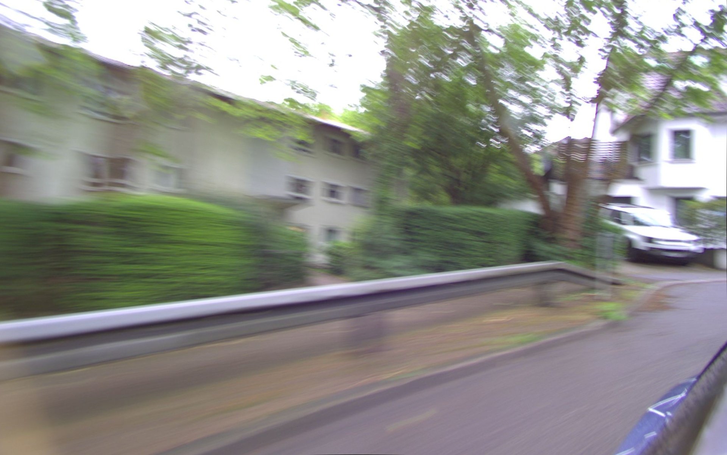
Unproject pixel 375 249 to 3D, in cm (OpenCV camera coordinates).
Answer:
(36, 56, 827)

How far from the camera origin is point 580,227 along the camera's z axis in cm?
1041

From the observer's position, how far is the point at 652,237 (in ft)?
43.7

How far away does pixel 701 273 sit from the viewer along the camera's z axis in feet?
37.4

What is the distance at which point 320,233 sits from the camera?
21869 millimetres

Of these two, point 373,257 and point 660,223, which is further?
point 660,223

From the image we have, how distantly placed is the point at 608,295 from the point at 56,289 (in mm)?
8744

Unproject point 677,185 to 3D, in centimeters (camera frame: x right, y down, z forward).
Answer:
(1471, -164, 1732)

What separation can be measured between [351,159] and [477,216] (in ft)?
49.2

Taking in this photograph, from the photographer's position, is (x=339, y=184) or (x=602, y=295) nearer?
(x=602, y=295)

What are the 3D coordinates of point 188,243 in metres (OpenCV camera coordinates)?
(-2.04, 0.24, 4.50)

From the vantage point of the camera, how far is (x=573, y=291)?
7.50 metres

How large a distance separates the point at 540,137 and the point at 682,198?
7110 millimetres

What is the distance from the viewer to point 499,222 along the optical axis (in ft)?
31.6

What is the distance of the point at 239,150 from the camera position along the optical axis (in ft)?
58.5

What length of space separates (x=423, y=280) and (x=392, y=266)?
0.70 metres

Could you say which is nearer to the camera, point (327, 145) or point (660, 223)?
point (660, 223)

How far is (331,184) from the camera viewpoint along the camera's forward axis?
22615 millimetres

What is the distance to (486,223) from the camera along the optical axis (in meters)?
9.37

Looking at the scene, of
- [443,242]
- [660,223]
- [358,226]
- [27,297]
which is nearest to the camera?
[27,297]

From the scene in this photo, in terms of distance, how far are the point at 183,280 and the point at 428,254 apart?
5.11m

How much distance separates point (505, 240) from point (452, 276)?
2190mm

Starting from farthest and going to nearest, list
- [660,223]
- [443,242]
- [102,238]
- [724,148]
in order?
1. [724,148]
2. [660,223]
3. [443,242]
4. [102,238]
